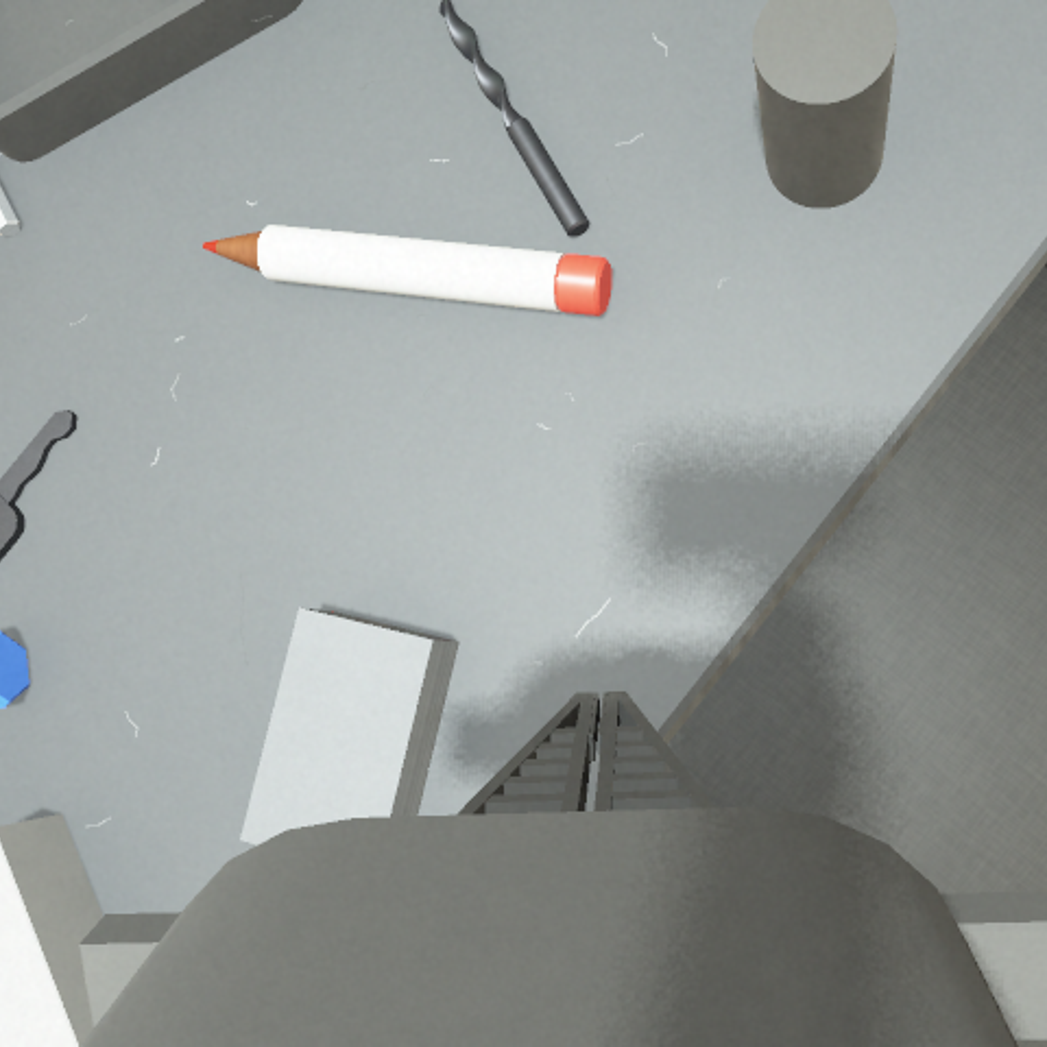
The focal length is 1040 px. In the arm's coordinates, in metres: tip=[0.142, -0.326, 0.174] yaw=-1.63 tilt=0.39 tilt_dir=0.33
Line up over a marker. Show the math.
Marker: pixel (426, 269)
Spot straight below the gripper: (677, 690)
Offset right in the picture ≈ -0.059 m
Offset up in the picture ≈ 0.110 m
Picture right, in the arm's axes = (cos(yaw), sin(yaw)) = (cos(-1.63), sin(-1.63)) = (-0.059, -0.998)
Picture up, in the arm's axes = (-sin(yaw), cos(yaw)) = (0.998, -0.059)
Move = offset right × picture right + offset up × picture up = -0.059 × (-0.059, -0.998) + 0.110 × (0.998, -0.059) = (0.113, 0.052) m
New position = tip + move = (0.142, -0.326) + (0.113, 0.052) = (0.255, -0.274) m
Distance to move = √(0.113² + 0.052²) = 0.124 m
Lined up before the move (within 0.02 m)? 0.124 ≥ 0.02, so no
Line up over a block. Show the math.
Block: pixel (350, 725)
Spot straight below the gripper: (677, 690)
Offset right in the picture ≈ -0.077 m
Offset up in the picture ≈ -0.006 m
Picture right, in the arm's axes = (cos(yaw), sin(yaw)) = (cos(-1.63), sin(-1.63)) = (-0.059, -0.998)
Picture up, in the arm's axes = (-sin(yaw), cos(yaw)) = (0.998, -0.059)
Move = offset right × picture right + offset up × picture up = -0.077 × (-0.059, -0.998) + (-0.006) × (0.998, -0.059) = (-0.001, 0.077) m
New position = tip + move = (0.142, -0.326) + (-0.001, 0.077) = (0.141, -0.249) m
Distance to move = √((-0.001)² + 0.077²) = 0.077 m
Lined up before the move (within 0.02 m)? 0.077 ≥ 0.02, so no
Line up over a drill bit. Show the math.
Drill bit: pixel (518, 127)
Spot straight below the gripper: (677, 690)
Offset right in the picture ≈ -0.036 m
Offset up in the picture ≈ 0.149 m
Picture right, in the arm's axes = (cos(yaw), sin(yaw)) = (cos(-1.63), sin(-1.63)) = (-0.059, -0.998)
Picture up, in the arm's axes = (-sin(yaw), cos(yaw)) = (0.998, -0.059)
Move = offset right × picture right + offset up × picture up = -0.036 × (-0.059, -0.998) + 0.149 × (0.998, -0.059) = (0.151, 0.027) m
New position = tip + move = (0.142, -0.326) + (0.151, 0.027) = (0.293, -0.299) m
Distance to move = √(0.151² + 0.027²) = 0.153 m
Lined up before the move (within 0.02 m)? 0.153 ≥ 0.02, so no
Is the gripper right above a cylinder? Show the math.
Cylinder: pixel (823, 94)
Spot straight below the gripper: (677, 690)
Offset right in the picture ≈ 0.043 m
Offset up in the picture ≈ 0.122 m
Picture right, in the arm's axes = (cos(yaw), sin(yaw)) = (cos(-1.63), sin(-1.63)) = (-0.059, -0.998)
Picture up, in the arm's axes = (-sin(yaw), cos(yaw)) = (0.998, -0.059)
Move = offset right × picture right + offset up × picture up = 0.043 × (-0.059, -0.998) + 0.122 × (0.998, -0.059) = (0.119, -0.050) m
New position = tip + move = (0.142, -0.326) + (0.119, -0.050) = (0.261, -0.376) m
Distance to move = √(0.119² + (-0.050)²) = 0.129 m
Lined up (within 0.02 m)? 0.129 ≥ 0.02, so no
